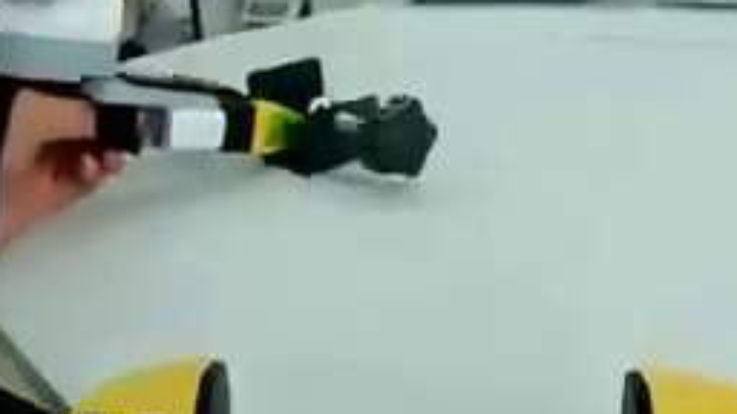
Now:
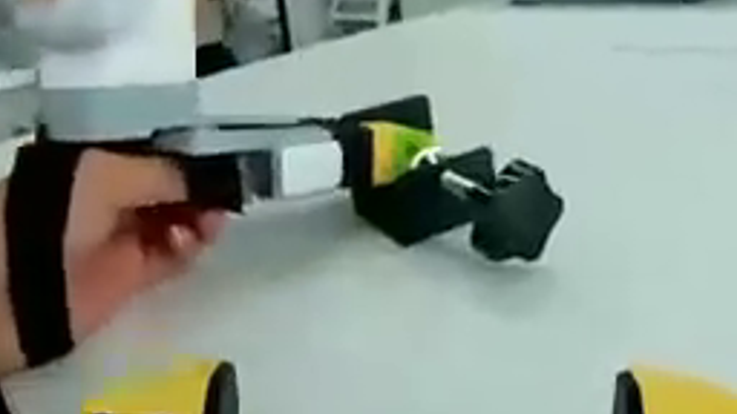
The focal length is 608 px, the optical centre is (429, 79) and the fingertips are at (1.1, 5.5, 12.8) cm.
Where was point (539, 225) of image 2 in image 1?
[417, 148]
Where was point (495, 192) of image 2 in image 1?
[380, 121]
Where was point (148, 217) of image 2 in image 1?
[63, 149]
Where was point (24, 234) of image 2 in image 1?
out of view
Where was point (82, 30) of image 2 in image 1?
out of view
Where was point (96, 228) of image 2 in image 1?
[23, 154]
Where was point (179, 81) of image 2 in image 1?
[107, 40]
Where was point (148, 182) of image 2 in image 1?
[68, 120]
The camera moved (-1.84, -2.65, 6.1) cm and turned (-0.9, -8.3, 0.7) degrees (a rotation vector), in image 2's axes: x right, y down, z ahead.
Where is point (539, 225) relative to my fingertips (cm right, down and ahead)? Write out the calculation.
Same point in image 1: (417, 148)
Lens distortion: small
Without the rotation = (417, 148) rotated by (0.9, 8.3, -0.7) degrees = (506, 138)
Disparity in y = 138 − 225 = -87 px
Pixels from centre = 138 − 79 = 59 px
Depth = (focal length × move down − pixels from centre × move ahead) / disparity = (608 × (-2.65) − 59 × 6.1) / (-87) = (-1611.2 − 359.9) / (-87) = -1971.1 / (-87) = 22.7 cm
Right of the camera ≈ 4.2 cm
Down from the camera ≈ 5.6 cm
Offset = (right, down, depth) − fingertips = (4.2, 5.6, 22.7) − (1.1, 5.5, 12.8) = (3.1, 0.1, 9.9) cm
Between the fingers? no
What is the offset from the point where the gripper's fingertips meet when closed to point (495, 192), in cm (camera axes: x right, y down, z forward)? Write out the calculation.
Same point in image 1: (380, 121)
Lens distortion: small
Without the rotation = (380, 121) rotated by (0.9, 8.3, -0.7) degrees = (469, 111)
Disparity in y = 111 − 192 = -81 px
Pixels from centre = 111 − 79 = 32 px
Depth = (focal length × move down − pixels from centre × move ahead) / disparity = (608 × (-2.65) − 32 × 6.1) / (-81) = (-1611.2 − 195.2) / (-81) = -1806.4 / (-81) = 22.3 cm
Right of the camera = (x − centre x) × depth / focal length = (495 − 429) × 22.3 / 608 = 2.4 cm
Down from the camera = (y − centre y) × depth / focal length = (192 − 79) × 22.3 / 608 = 4.1 cm
Offset = (right, down, depth) − fingertips = (2.4, 4.1, 22.3) − (1.1, 5.5, 12.8) = (1.3, -1.4, 9.5) cm
Between the fingers? no
